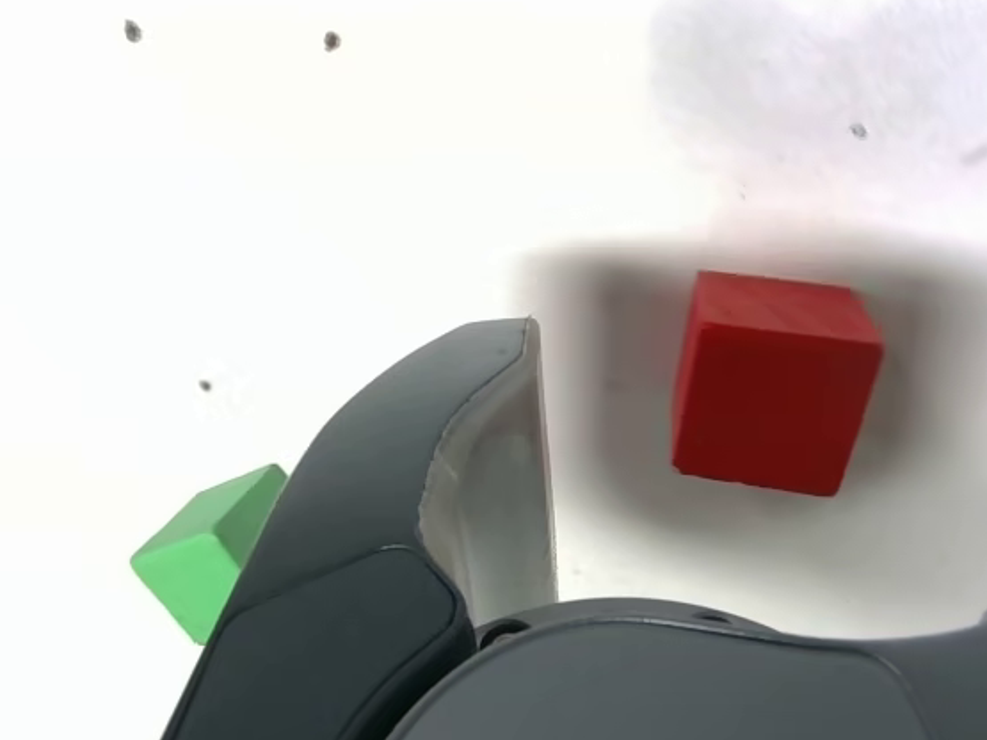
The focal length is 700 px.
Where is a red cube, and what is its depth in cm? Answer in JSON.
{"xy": [779, 363], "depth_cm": 15.4}
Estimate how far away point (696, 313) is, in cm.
16.5
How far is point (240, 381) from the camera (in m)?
0.233
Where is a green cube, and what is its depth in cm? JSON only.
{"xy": [191, 563], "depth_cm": 22.0}
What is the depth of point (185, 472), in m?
0.257
